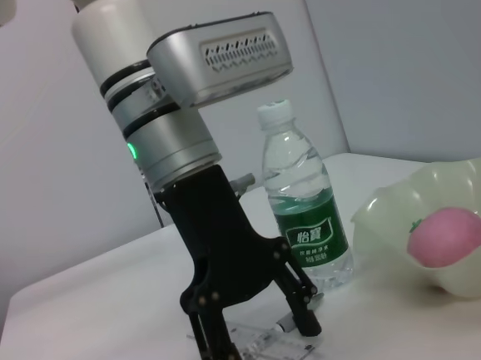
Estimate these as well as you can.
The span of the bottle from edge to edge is 0.057m.
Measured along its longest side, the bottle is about 0.179m.
